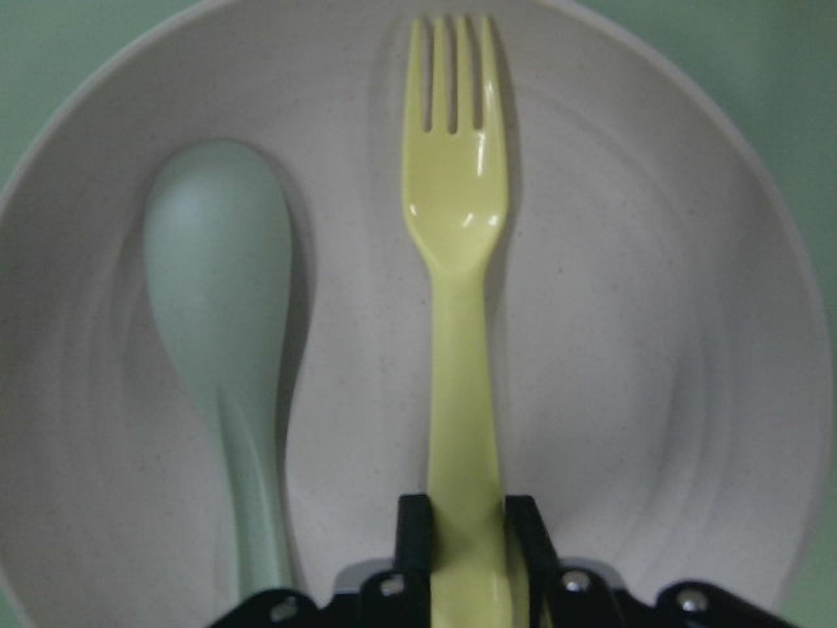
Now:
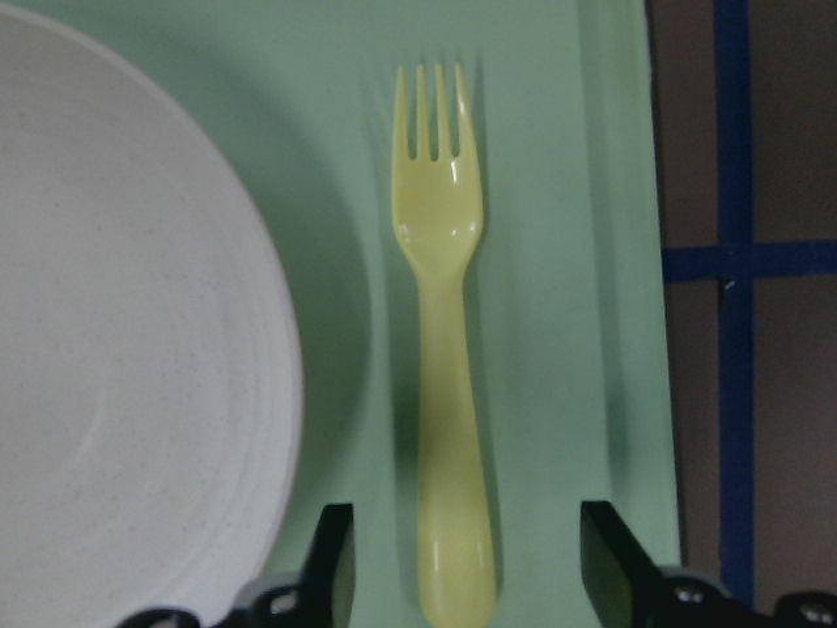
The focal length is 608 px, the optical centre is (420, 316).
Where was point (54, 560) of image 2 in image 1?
hidden
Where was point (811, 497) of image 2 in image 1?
out of view
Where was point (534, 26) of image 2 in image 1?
out of view
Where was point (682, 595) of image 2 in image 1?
on the gripper
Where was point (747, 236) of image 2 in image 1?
out of view
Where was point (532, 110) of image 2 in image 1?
out of view
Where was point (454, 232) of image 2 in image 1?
moved
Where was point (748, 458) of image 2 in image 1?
out of view
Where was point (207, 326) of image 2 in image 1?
[647, 403]
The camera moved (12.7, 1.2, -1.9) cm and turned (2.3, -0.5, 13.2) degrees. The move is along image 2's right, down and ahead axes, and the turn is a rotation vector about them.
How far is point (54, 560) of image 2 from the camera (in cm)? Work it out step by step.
Same point in image 1: hidden, so can't triangulate
Estimated depth: about 18.2 cm
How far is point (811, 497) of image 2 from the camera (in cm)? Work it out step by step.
Same point in image 1: out of view, so can't triangulate
Estimated depth: about 18.0 cm
